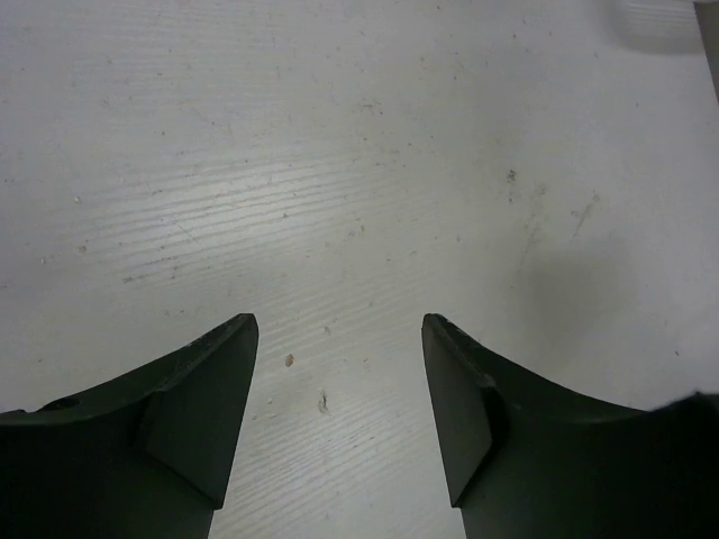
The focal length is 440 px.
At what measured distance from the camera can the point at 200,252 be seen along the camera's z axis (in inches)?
7.62

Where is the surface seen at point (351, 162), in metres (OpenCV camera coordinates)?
(0.000, -0.061, 0.237)

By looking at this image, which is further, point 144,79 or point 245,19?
point 245,19

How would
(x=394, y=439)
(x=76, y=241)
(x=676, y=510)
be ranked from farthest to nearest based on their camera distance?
(x=394, y=439), (x=76, y=241), (x=676, y=510)

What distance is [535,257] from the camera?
30.6 cm

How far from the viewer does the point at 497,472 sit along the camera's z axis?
0.07m

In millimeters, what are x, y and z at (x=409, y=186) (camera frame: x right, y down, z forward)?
(34, -52, 256)

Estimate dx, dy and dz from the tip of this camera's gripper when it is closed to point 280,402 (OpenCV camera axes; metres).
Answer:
(-0.028, 0.043, 0.055)

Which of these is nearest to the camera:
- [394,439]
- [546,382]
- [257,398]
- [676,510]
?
[676,510]

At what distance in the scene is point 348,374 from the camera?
224 mm

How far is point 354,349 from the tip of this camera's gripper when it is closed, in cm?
8.1

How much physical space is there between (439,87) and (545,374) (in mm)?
204

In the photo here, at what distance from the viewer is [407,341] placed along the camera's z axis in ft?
0.80

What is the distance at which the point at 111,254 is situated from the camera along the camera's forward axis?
0.578 ft

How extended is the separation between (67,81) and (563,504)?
21.4cm

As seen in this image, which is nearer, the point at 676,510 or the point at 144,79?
the point at 676,510

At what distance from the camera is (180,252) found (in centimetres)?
18.9

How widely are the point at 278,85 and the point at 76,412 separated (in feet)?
0.63

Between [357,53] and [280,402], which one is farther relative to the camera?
[357,53]

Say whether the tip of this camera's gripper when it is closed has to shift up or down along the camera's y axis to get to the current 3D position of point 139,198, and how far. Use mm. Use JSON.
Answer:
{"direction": "up", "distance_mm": 49}

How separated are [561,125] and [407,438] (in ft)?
0.87

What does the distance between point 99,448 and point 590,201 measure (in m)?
0.37

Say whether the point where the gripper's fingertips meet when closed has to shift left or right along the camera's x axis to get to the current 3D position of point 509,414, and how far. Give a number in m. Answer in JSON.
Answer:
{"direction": "right", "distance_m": 0.029}

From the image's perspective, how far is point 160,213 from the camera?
0.19 metres

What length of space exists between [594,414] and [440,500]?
0.21 meters

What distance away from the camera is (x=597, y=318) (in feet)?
1.10

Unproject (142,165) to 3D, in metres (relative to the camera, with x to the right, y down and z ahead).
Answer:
(-0.089, -0.047, 0.185)
